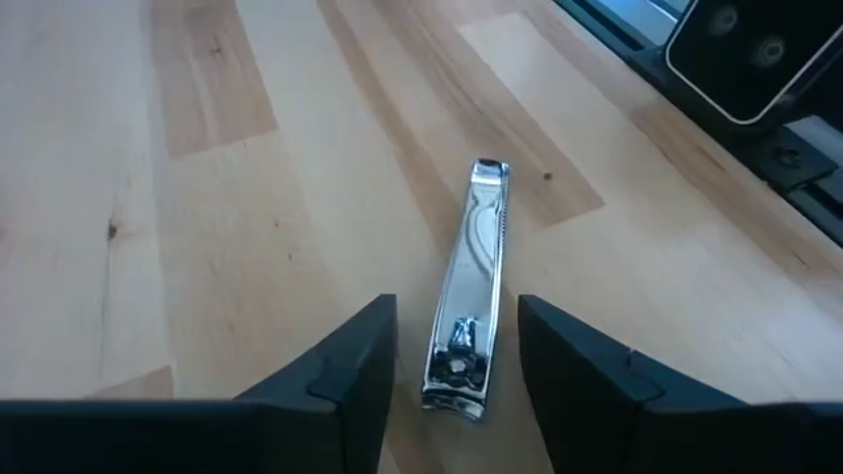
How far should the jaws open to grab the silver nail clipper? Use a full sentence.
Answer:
Side to side, the width of the silver nail clipper is about 14 mm.
